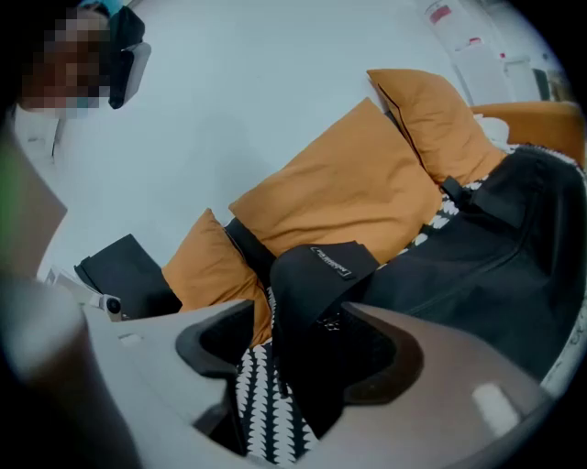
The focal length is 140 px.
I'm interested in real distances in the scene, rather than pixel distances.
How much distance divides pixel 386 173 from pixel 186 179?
684 millimetres

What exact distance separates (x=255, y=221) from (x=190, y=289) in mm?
368

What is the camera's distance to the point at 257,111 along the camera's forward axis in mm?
384

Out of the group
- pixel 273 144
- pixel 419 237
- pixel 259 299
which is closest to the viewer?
pixel 419 237

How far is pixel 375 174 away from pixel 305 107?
1.183 feet

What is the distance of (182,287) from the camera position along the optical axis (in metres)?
0.42

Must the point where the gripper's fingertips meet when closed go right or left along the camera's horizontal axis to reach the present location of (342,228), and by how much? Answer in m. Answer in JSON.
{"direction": "right", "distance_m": 0.110}

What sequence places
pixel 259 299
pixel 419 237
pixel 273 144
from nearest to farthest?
pixel 419 237 → pixel 259 299 → pixel 273 144

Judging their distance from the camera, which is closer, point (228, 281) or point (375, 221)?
point (375, 221)

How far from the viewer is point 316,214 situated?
0.30 m

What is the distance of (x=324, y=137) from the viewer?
0.30 m

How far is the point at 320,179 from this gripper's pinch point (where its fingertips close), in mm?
253

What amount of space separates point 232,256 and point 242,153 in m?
0.37

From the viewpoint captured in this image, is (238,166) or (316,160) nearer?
(316,160)

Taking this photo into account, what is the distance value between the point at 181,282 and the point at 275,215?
1.508 ft

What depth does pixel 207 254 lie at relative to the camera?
41.2 cm

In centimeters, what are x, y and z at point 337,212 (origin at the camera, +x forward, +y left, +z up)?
(29.2, -9.3, 4.7)

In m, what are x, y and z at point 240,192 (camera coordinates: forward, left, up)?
(0.496, 0.207, 0.156)

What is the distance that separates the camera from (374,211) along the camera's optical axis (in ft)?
0.91

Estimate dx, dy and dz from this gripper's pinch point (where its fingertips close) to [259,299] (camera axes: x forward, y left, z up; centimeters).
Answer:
(29.2, 10.5, -15.3)

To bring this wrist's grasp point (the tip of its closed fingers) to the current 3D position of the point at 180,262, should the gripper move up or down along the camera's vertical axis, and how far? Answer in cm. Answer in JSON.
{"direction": "down", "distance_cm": 5.6}

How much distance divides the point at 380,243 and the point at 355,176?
15.5 centimetres

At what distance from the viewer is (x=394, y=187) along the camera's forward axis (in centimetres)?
27.2

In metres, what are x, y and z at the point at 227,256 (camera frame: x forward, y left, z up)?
(0.426, 0.221, -0.074)

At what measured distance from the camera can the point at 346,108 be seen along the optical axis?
15.17 inches

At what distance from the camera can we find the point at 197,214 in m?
0.52
